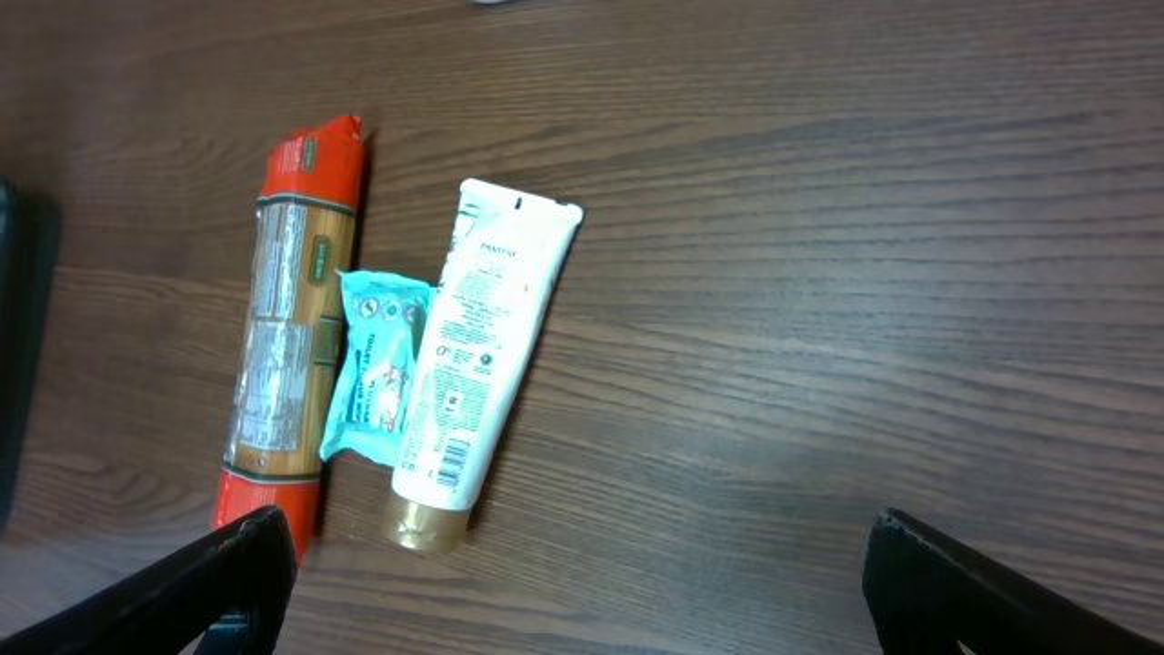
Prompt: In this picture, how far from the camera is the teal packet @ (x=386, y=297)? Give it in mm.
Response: 373 mm from the camera.

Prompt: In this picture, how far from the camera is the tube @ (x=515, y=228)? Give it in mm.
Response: 349 mm from the camera.

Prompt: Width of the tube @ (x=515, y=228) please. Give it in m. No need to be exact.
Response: I'd estimate 0.06 m.

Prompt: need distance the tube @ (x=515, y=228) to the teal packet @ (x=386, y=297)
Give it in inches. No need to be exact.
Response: Somewhere around 4 in.

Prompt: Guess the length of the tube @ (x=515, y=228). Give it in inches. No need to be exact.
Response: Somewhere around 8 in.

